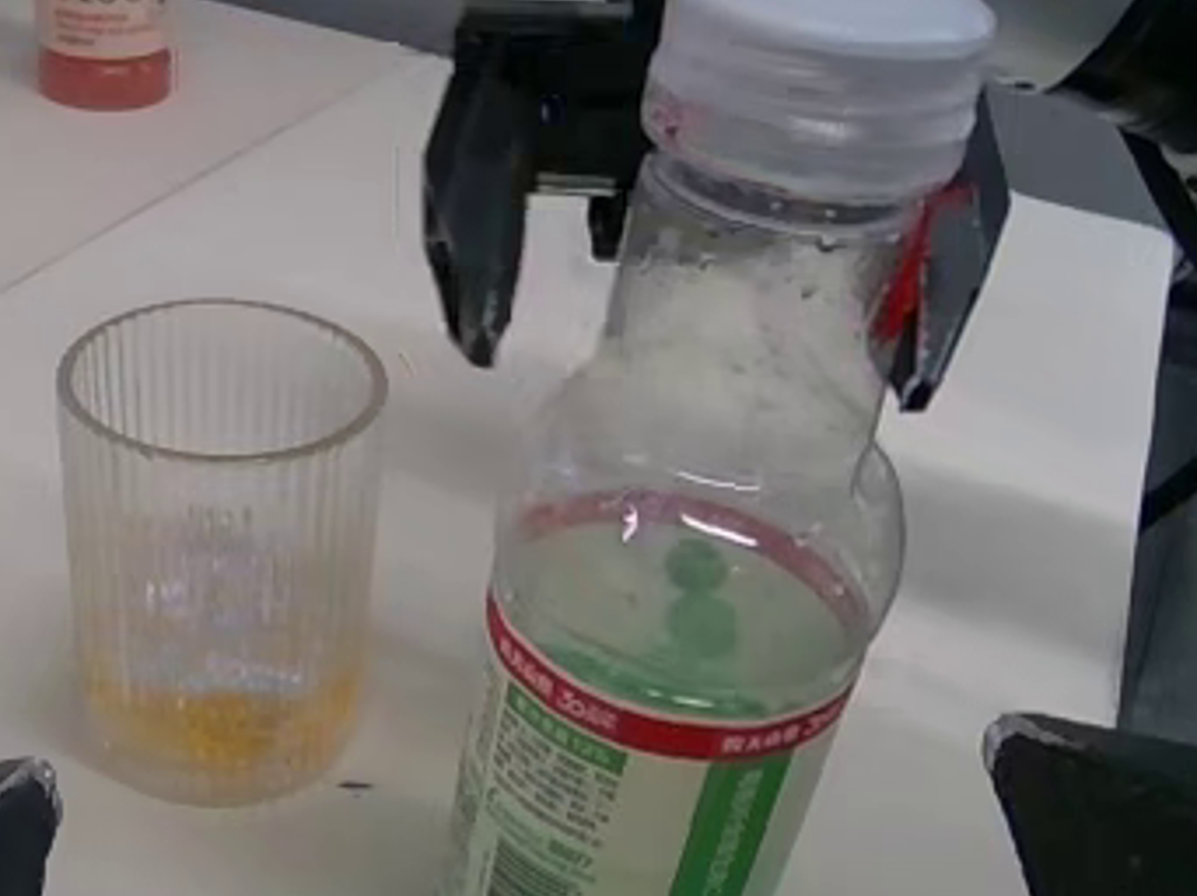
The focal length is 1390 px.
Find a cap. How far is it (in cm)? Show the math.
Position in the image: (813, 78)
Endpoints: (664, 42), (975, 107)
Apparent span = sqrt((975 - 664)^2 + (107 - 42)^2) = 318 px
Physical span ≈ 3.8 cm
Distance from the camera = focal length * physical span / apparent span = 1390 * 3.8 / 318 = 16.6 cm
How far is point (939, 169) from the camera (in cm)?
16.7
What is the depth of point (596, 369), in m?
0.20
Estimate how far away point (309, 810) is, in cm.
32.3
